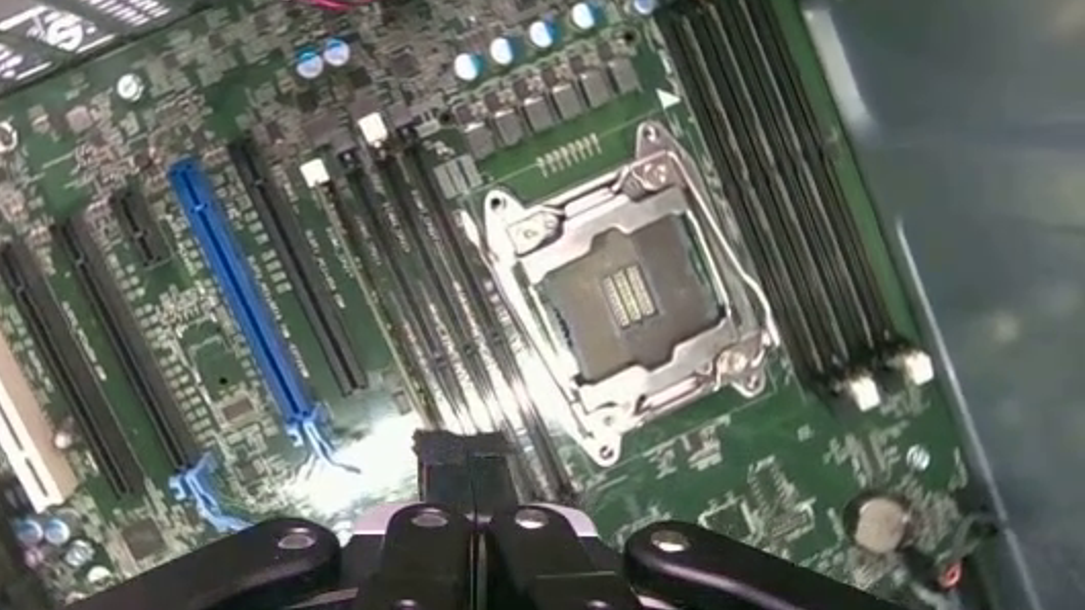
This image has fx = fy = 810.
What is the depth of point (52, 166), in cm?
25.6
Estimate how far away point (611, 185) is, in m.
0.267
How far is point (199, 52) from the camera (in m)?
0.256
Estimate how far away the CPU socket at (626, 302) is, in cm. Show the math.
True size ~ 8.2 cm
Endpoints: (573, 189), (676, 407)
Apparent size = sqrt((676 - 573)**2 + (407 - 189)**2) = 241 px
Distance from the camera = focal length * true size / apparent size = 810 * 8.2 / 241 = 27.6 cm
